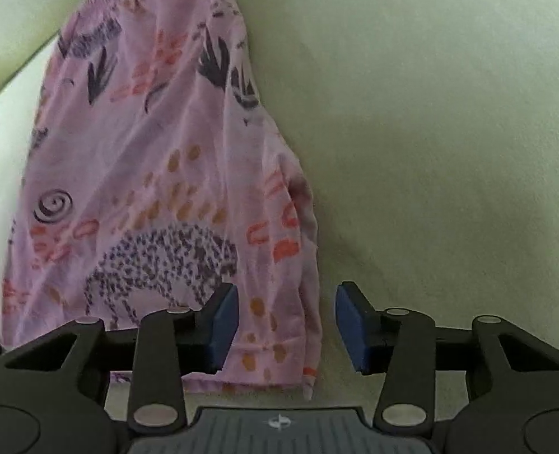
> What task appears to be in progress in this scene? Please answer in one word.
Folding
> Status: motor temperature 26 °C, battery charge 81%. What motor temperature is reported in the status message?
The reported motor temperature is 26 °C.
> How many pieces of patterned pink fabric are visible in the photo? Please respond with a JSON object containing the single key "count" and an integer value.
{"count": 1}
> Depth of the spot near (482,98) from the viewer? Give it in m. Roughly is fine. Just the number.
0.15
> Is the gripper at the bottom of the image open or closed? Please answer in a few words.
The gripper is open.
